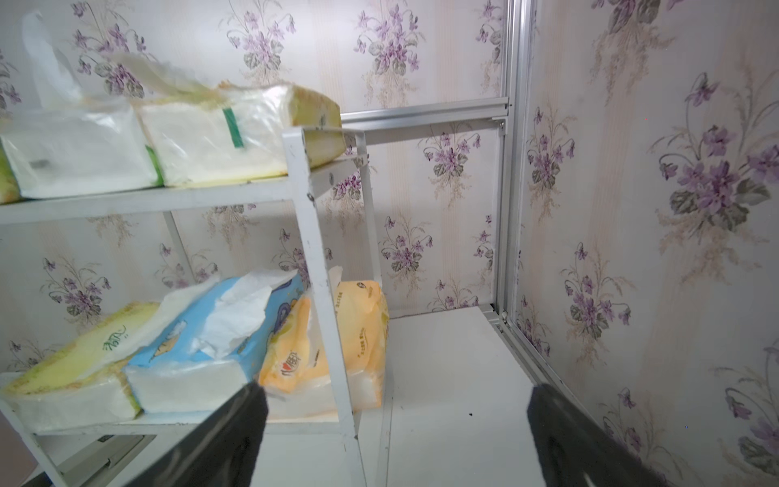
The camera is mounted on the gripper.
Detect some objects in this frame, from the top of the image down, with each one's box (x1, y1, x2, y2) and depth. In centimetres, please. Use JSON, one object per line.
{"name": "yellow tissue pack", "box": [136, 84, 346, 187], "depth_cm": 15.7}
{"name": "white metal shelf rack", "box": [0, 127, 392, 487], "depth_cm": 15.1}
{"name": "blue tissue pack", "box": [124, 274, 304, 413], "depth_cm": 21.3}
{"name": "yellow tissue pack", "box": [258, 281, 389, 419], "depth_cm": 20.5}

